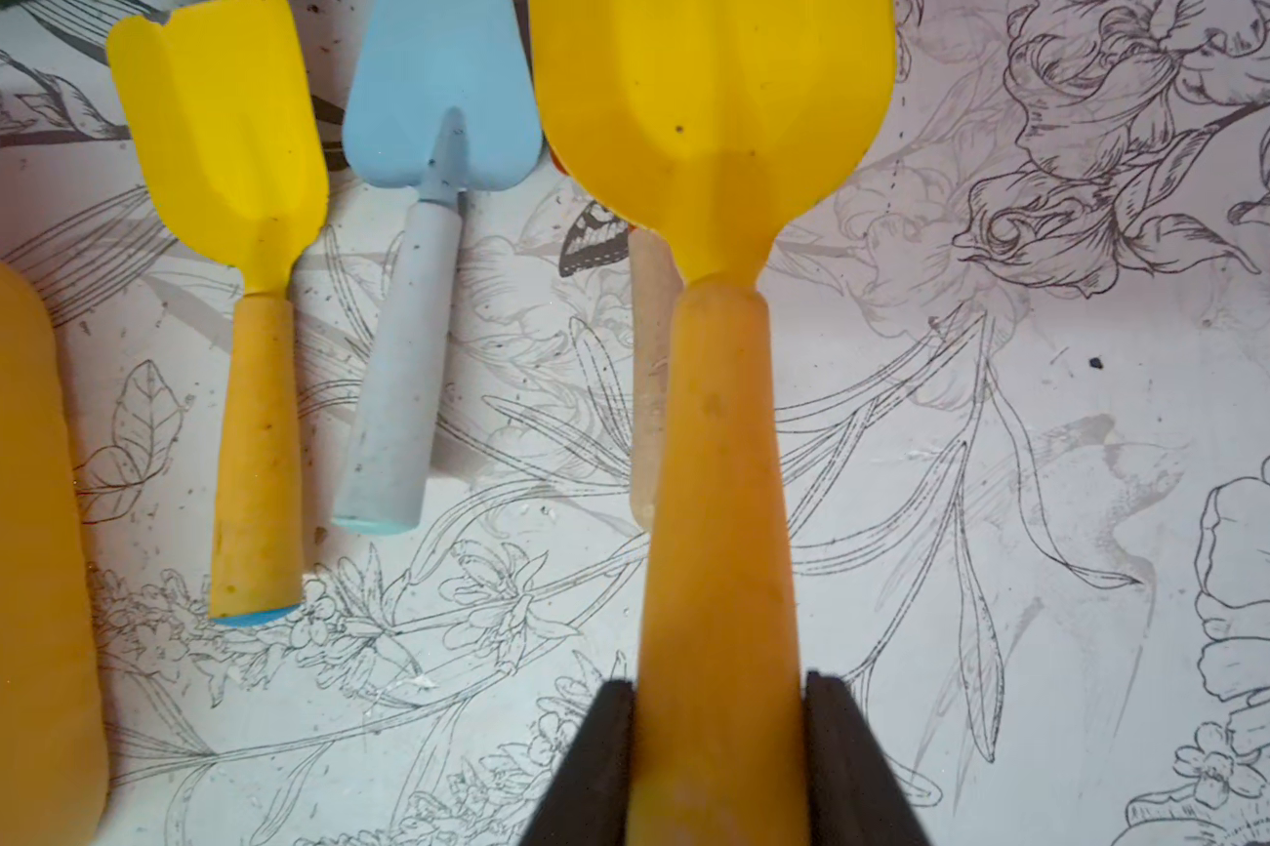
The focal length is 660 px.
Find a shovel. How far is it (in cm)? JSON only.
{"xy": [206, 72], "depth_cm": 23.7}
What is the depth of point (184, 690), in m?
0.244
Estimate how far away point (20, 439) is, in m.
0.227
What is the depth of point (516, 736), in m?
0.230
